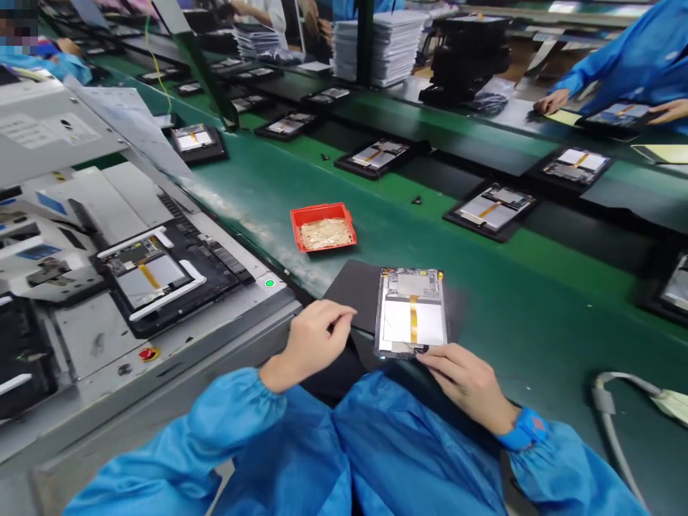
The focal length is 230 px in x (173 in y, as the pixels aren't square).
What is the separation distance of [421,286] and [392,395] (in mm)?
335

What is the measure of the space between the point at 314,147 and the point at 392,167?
29.5cm

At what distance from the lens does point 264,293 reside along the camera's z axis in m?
0.52

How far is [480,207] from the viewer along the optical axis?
21.98 inches

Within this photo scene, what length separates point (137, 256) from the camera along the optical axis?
497 mm

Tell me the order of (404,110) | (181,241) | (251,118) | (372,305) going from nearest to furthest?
1. (372,305)
2. (181,241)
3. (251,118)
4. (404,110)

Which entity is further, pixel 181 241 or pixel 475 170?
pixel 475 170

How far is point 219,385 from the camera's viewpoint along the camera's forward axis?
282 millimetres

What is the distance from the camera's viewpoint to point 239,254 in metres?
0.59

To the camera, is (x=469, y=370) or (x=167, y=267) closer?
(x=469, y=370)

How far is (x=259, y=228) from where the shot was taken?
578 mm

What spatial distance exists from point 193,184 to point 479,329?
73.9 centimetres

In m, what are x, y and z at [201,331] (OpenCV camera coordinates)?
(-0.298, 0.205, 0.479)

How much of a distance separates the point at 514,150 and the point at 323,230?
3.149 feet

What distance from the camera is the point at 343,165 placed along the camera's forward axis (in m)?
0.68

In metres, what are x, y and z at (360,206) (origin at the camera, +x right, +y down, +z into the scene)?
(0.042, -0.178, 0.588)

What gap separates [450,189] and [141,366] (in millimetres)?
879

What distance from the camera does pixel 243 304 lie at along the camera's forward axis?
507mm

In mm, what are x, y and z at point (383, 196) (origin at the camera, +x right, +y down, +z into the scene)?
(106, -219, 604)

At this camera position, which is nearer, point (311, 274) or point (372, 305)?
point (372, 305)

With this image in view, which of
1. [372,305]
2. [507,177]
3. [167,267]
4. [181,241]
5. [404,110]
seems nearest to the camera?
[372,305]

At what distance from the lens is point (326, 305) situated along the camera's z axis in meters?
0.32

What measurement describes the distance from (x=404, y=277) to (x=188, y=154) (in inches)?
33.52
